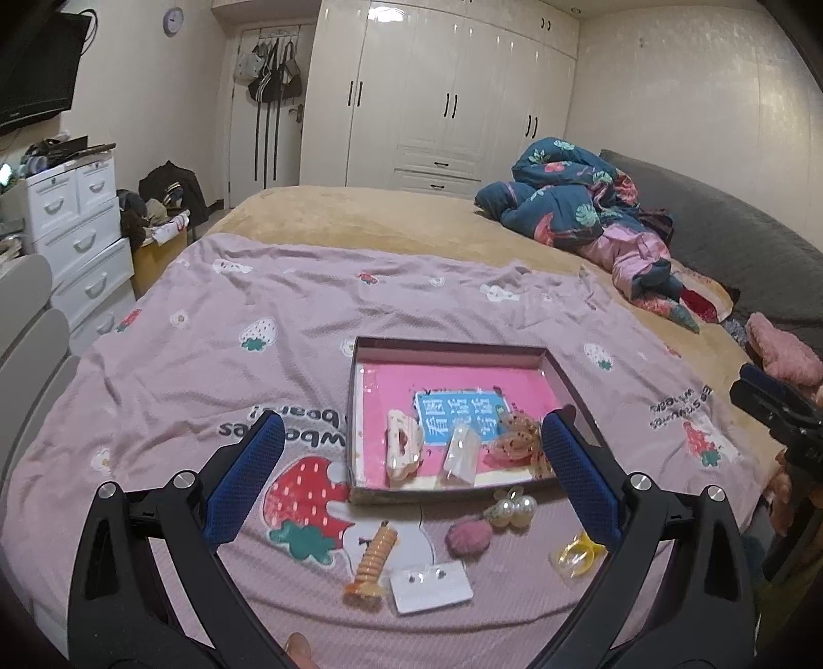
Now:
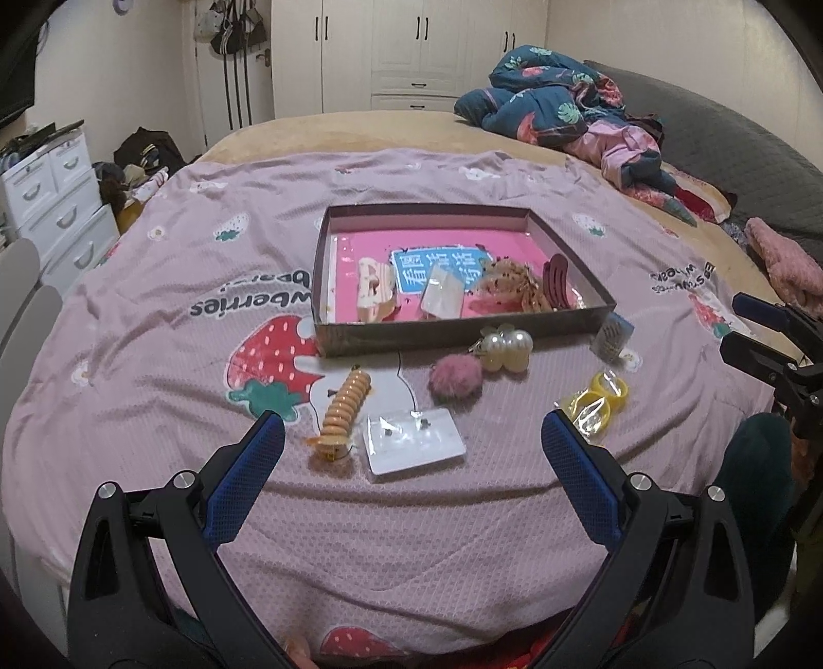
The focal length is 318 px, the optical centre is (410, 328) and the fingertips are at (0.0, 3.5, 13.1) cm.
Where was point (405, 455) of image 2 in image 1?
[424, 598]
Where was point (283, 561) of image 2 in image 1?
out of view
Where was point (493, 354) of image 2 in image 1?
[503, 518]
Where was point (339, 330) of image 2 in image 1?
[372, 491]
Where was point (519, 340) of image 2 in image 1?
[526, 506]
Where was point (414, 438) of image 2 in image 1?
[433, 585]
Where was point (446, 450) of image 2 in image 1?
[458, 595]
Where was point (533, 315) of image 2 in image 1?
[540, 478]
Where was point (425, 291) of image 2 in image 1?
[448, 449]
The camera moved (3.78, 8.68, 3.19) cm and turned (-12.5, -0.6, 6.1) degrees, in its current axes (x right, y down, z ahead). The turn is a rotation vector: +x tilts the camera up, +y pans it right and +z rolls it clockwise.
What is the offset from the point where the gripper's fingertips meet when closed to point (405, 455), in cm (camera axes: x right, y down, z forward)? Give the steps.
In image 1: (424, 598)
Lens distortion: too large to triangulate
Depth ≈ 19.6 cm
Right of the camera ≈ -0.4 cm
Down from the camera ≈ 8.3 cm
Offset = (right, down, depth) - fingertips = (-0.4, 8.3, 19.6) - (0.0, 3.5, 13.1) = (-0.4, 4.8, 6.5) cm
Between the fingers? no
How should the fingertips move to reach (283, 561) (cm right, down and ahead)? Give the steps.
In image 1: out of view, so can't triangulate
Depth ≈ 14.1 cm
Right of the camera ≈ -7.7 cm
Down from the camera ≈ 14.0 cm
Offset = (right, down, depth) - fingertips = (-7.7, 14.0, 14.1) - (0.0, 3.5, 13.1) = (-7.7, 10.5, 1.0) cm
Between the fingers? no
